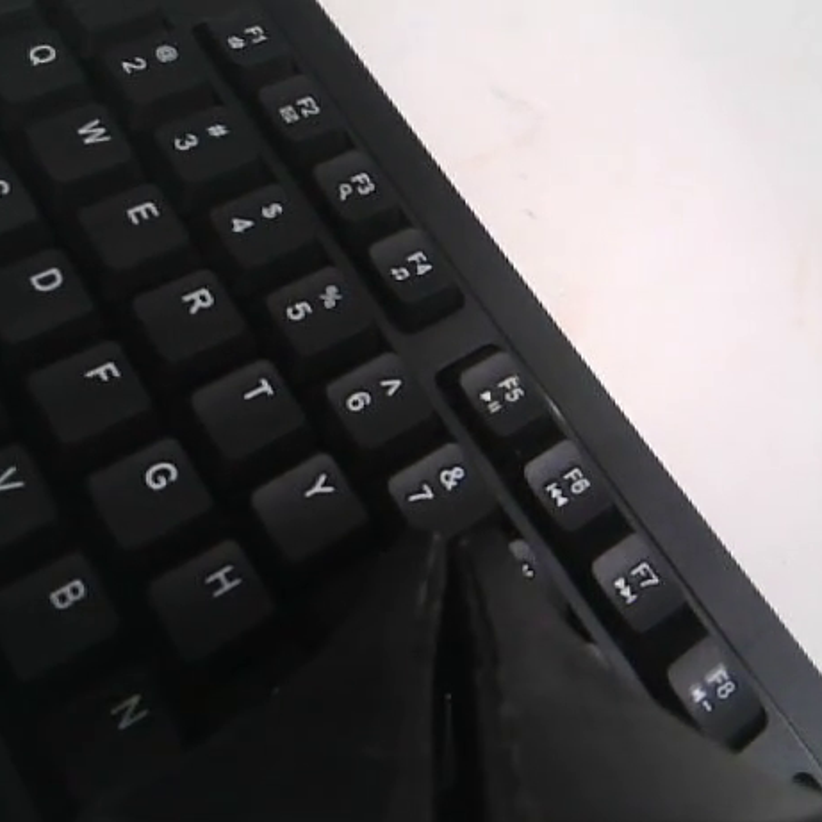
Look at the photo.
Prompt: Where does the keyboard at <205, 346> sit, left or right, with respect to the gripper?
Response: The answer is left.

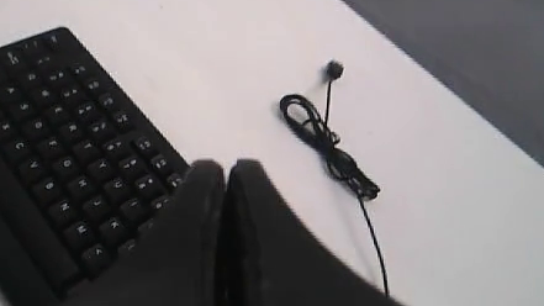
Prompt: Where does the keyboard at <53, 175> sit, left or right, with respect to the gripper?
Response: The answer is left.

